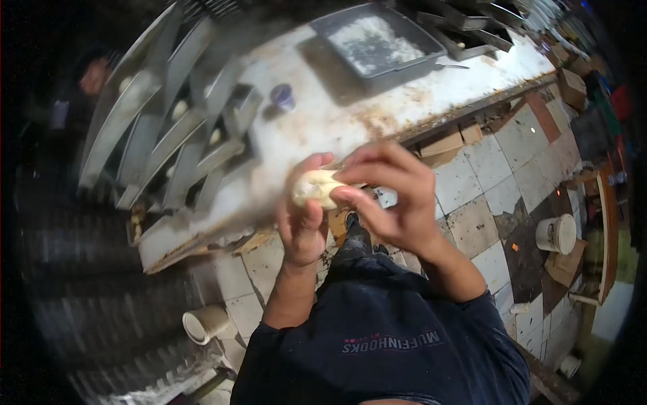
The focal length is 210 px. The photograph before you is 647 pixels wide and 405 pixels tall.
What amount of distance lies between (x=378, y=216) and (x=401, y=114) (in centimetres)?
46.2

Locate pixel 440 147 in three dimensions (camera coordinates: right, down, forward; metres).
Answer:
(0.503, -0.237, 0.826)

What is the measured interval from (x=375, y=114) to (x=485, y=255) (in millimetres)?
1413

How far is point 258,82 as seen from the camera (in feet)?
2.135

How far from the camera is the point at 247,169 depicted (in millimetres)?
608

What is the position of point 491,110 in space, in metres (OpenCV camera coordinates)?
(1.096, -0.602, 0.983)

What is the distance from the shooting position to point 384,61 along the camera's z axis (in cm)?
57.2

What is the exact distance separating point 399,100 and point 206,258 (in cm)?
180.1

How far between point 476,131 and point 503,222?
0.863m

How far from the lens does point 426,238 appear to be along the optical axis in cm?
19.6

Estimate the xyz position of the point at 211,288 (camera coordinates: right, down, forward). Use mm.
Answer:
(-1033, 773, 1474)

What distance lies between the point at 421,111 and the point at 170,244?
41.72 inches

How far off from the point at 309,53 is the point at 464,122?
0.743m

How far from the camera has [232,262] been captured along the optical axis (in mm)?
1474

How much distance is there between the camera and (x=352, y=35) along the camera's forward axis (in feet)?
1.941

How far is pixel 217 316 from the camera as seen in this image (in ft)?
4.640

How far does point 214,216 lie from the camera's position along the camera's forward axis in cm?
62.8

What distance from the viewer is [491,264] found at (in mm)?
1165
